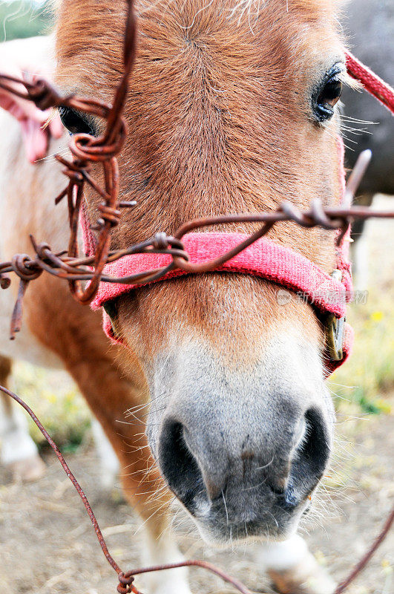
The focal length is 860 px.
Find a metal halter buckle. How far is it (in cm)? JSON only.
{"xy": [335, 329], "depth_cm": 56.1}
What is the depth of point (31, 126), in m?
0.792
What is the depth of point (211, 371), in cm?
47.6
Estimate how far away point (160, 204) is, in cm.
53.0
